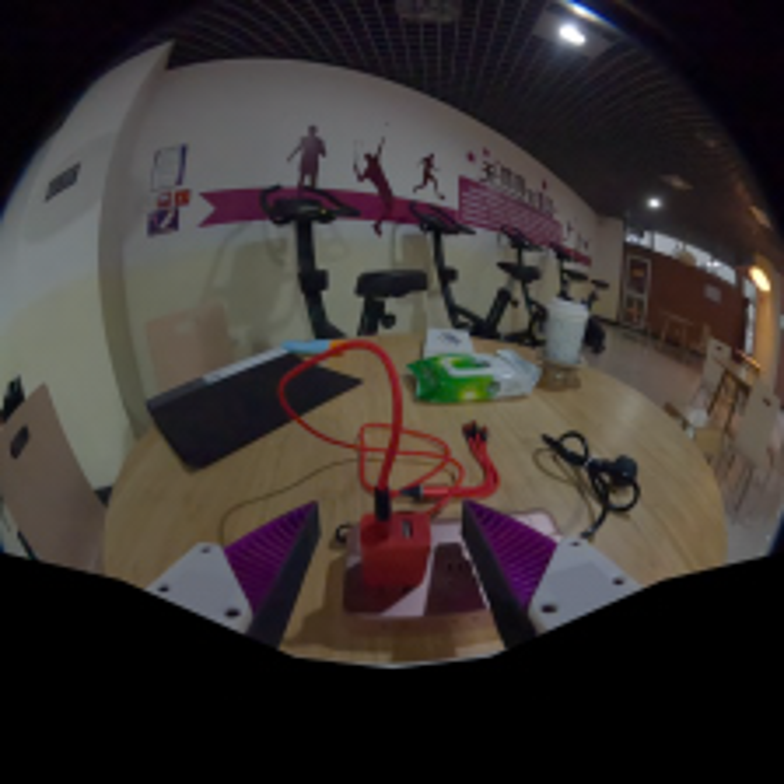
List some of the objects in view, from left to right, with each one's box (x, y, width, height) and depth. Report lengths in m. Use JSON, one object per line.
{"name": "black folder", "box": [147, 350, 213, 119], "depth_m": 0.379}
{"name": "wooden chair", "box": [147, 301, 87, 91], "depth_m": 1.027}
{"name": "exercise bike", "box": [259, 186, 168, 154], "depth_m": 1.304}
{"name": "red charging cable", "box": [276, 340, 224, 178], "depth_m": 0.367}
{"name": "exercise bike", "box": [410, 203, 129, 140], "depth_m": 1.899}
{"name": "green wet wipes pack", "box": [410, 350, 129, 52], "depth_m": 0.463}
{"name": "exercise bike", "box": [497, 224, 49, 122], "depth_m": 3.116}
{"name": "black power cable", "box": [542, 430, 98, 109], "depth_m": 0.276}
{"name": "exercise bike", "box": [550, 242, 59, 112], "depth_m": 2.600}

